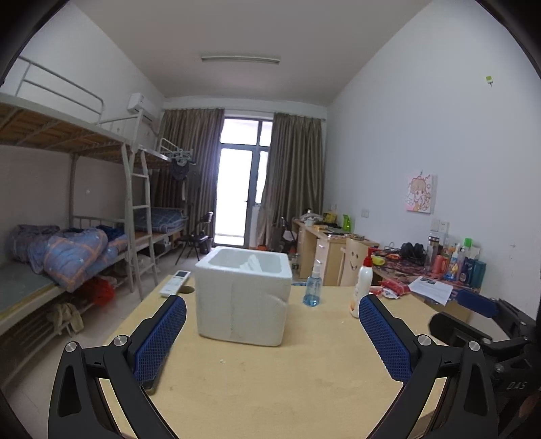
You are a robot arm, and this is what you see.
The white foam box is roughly 174mm across.
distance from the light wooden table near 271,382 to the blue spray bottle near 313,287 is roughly 327mm
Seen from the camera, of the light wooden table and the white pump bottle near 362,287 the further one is the white pump bottle.
